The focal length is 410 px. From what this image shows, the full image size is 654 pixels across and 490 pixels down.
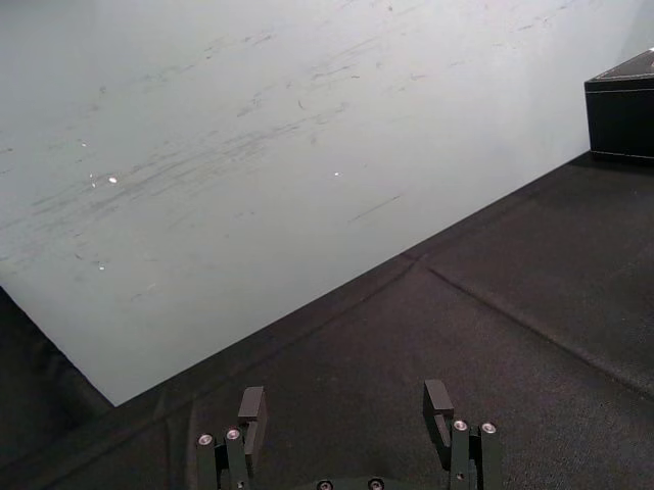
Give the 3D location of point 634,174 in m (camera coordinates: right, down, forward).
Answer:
(0.390, -0.092, 0.516)

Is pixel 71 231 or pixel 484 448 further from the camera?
pixel 71 231

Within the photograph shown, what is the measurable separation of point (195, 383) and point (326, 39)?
1.715 ft

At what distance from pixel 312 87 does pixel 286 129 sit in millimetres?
74

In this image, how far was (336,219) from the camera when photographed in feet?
2.234

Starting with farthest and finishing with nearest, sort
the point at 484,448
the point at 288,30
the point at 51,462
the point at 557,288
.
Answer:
the point at 288,30
the point at 51,462
the point at 557,288
the point at 484,448

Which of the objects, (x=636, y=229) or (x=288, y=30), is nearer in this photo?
(x=636, y=229)

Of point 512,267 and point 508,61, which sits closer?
point 512,267

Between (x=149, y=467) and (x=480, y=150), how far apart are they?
2.195ft

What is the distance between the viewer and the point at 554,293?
1.260 feet

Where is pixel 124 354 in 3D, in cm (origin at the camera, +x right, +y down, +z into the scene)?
(-34.7, 18.5, 67.7)

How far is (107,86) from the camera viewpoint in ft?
1.916

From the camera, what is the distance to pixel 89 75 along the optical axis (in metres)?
0.579

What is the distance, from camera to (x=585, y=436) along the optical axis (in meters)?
0.249

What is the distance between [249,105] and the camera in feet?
2.013

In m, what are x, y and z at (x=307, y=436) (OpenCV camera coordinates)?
(-0.021, 0.170, 0.358)

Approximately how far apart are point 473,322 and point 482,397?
0.097 meters

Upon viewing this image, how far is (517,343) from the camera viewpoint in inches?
13.77

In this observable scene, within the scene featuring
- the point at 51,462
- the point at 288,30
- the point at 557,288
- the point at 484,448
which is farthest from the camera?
the point at 288,30

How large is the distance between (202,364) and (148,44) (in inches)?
18.16

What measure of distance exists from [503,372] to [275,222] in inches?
16.86

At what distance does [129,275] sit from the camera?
646 millimetres

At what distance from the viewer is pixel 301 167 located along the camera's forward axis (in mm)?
648
